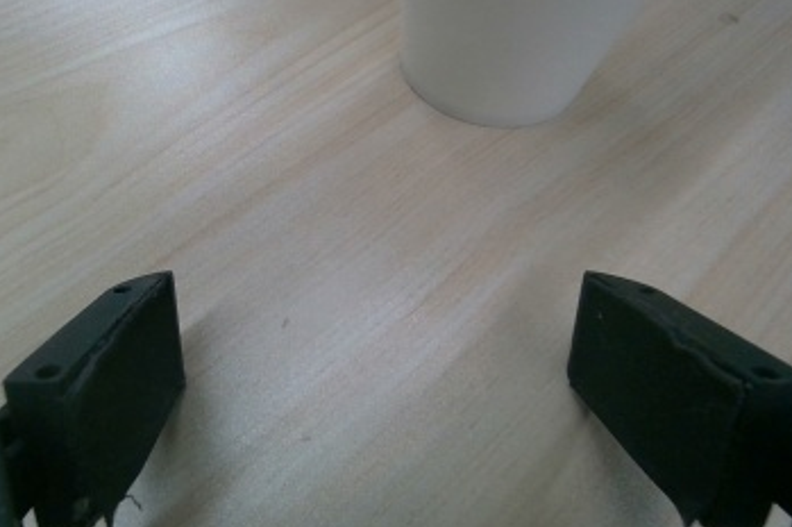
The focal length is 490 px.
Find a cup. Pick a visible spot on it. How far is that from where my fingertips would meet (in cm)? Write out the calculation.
Where the fingertips would meet: pixel (368, 301), depth ≈ 11.4 cm
Cup: pixel (502, 53), depth ≈ 11.6 cm
Forward = object depth - fingertip depth = 11.6 - 11.4 = 0.2 cm
Right of the fingertips ≈ 3.2 cm
Down from the fingertips ≈ -5.8 cm
Straight-line distance = sqrt(forward^2 + right^2 + down^2) = sqrt(0.2^2 + 3.2^2 + (-5.8)^2) = 6.6 cm
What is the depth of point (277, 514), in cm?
9.0
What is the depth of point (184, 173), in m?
0.129
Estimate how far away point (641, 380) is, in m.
0.073
